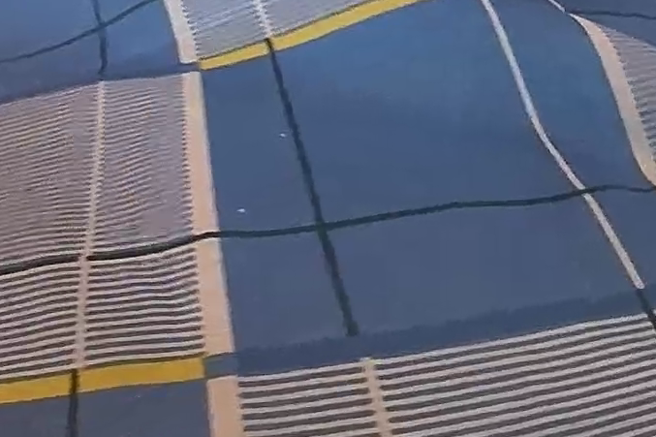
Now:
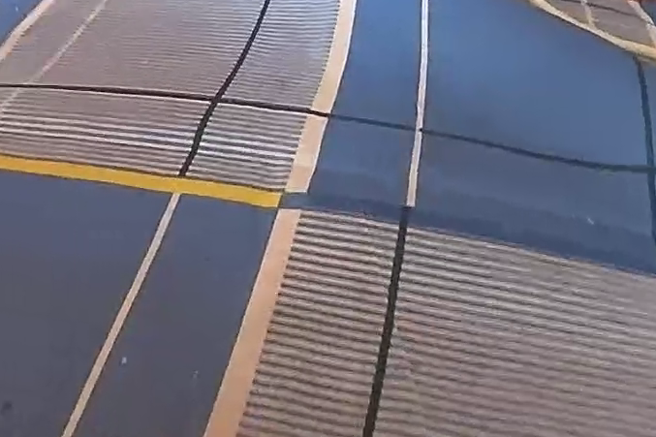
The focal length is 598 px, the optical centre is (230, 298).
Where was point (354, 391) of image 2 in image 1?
out of view
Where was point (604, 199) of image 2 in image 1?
[63, 60]
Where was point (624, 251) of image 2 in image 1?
[68, 82]
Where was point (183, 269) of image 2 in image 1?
out of view
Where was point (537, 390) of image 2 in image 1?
out of view
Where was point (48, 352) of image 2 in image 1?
out of view
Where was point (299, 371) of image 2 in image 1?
out of view
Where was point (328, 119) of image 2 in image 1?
out of view
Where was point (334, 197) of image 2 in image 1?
out of view
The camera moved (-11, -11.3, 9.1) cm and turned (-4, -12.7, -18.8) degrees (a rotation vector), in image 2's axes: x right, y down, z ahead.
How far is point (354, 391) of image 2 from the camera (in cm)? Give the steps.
Same point in image 1: out of view, so can't triangulate
Depth: about 15.4 cm
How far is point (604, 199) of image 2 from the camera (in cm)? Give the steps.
Same point in image 1: (63, 60)
Lens distortion: too large to triangulate
Depth: about 18.0 cm
